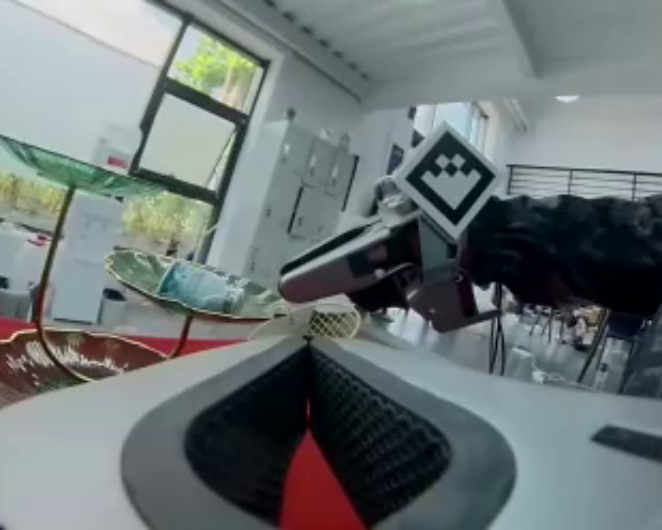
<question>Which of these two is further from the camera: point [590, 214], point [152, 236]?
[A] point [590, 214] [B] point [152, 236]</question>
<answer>B</answer>
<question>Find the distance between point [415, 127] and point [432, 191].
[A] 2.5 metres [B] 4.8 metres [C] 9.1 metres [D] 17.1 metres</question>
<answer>B</answer>
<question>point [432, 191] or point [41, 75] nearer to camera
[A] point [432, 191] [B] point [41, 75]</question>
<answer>A</answer>
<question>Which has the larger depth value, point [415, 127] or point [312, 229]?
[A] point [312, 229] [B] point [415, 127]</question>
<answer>B</answer>
